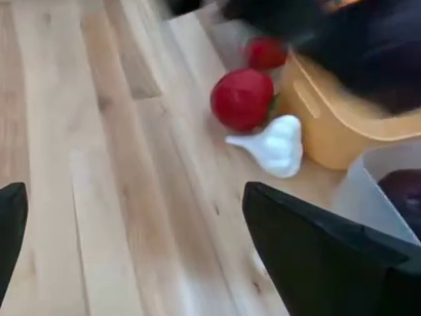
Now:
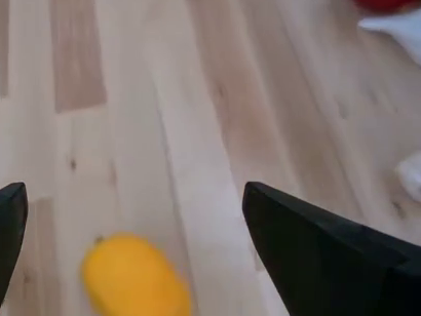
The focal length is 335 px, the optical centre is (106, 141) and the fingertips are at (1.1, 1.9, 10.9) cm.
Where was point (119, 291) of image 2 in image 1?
out of view
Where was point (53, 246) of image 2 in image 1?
out of view
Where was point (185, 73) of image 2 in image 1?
[98, 177]
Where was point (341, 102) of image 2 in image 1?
[215, 201]
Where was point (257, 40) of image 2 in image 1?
[154, 151]
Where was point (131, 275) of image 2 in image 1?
out of view
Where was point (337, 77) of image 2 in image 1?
[212, 182]
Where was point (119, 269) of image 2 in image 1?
out of view
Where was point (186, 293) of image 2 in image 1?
out of view
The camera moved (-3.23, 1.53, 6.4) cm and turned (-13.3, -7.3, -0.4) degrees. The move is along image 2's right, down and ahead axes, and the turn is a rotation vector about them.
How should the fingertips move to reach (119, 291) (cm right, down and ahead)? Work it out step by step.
In image 1: out of view, so can't triangulate
Depth by eye ≈ 18.8 cm
Right of the camera = (x - centre x) × depth / focal length = (119 - 106) × 18.8 / 335 = 0.7 cm
Down from the camera = (y - centre y) × depth / focal length = (291 - 141) × 18.8 / 335 = 8.4 cm
Offset = (right, down, depth) - fingertips = (0.7, 8.4, 18.8) - (1.1, 1.9, 10.9) = (-0.4, 6.5, 7.9) cm
Between the fingers? no
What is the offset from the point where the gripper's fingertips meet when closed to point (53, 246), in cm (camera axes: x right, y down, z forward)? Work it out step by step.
In image 1: out of view, so can't triangulate
Depth by eye ≈ 25.1 cm
Right of the camera = (x - centre x) × depth / focal length = (53 - 106) × 25.1 / 335 = -4.0 cm
Down from the camera = (y - centre y) × depth / focal length = (246 - 141) × 25.1 / 335 = 7.9 cm
Offset = (right, down, depth) - fingertips = (-4.0, 7.9, 25.1) - (1.1, 1.9, 10.9) = (-5.1, 6.0, 14.2) cm
Between the fingers? no
